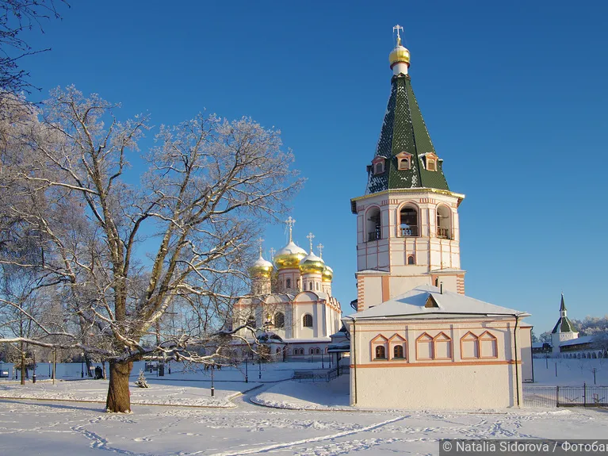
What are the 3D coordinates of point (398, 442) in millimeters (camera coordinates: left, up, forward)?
(-1786, -4063, 11867)

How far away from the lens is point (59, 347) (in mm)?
16183

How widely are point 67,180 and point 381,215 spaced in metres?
16.2

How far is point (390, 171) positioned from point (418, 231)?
325 centimetres

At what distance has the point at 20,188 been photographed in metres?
16.2

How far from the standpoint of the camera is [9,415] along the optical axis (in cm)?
1574

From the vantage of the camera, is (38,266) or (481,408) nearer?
(38,266)

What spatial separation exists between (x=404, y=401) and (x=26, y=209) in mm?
14357

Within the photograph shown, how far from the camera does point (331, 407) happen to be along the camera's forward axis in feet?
71.7

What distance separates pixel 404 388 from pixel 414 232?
9.10 metres

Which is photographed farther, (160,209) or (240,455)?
(160,209)

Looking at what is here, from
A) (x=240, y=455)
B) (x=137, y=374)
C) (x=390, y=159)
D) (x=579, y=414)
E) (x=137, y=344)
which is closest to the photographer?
(x=240, y=455)

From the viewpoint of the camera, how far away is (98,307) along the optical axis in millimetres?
15934

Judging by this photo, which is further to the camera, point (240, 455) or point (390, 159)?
point (390, 159)

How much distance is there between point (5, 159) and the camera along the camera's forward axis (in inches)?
835

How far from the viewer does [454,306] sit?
24.0m

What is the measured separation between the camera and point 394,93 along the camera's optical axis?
32.7 meters

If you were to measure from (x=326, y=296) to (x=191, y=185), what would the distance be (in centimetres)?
4597

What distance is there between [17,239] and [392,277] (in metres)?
16.6

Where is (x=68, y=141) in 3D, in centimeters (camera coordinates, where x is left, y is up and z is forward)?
(620, 228, 1667)

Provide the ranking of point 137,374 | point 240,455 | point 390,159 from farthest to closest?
point 137,374
point 390,159
point 240,455

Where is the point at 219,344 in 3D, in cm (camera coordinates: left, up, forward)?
(232, -320, 1728)

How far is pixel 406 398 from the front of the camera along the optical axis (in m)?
22.8
